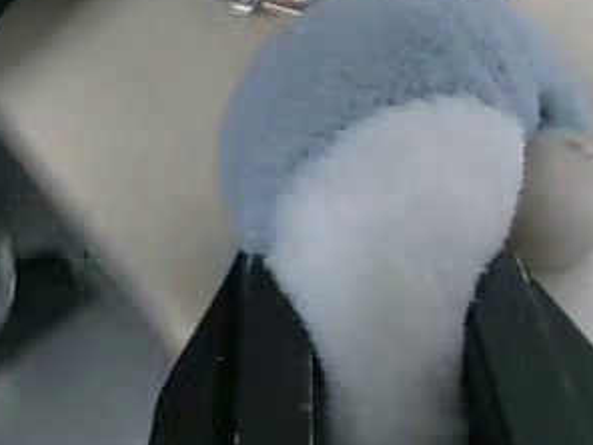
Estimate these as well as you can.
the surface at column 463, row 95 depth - 0.081 m
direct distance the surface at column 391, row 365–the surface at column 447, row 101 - 0.027 m
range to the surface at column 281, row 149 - 0.082 m
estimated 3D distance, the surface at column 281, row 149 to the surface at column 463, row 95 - 0.019 m
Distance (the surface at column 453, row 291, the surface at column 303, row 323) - 0.014 m
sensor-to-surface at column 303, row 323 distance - 0.073 m
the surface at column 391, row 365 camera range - 0.071 m
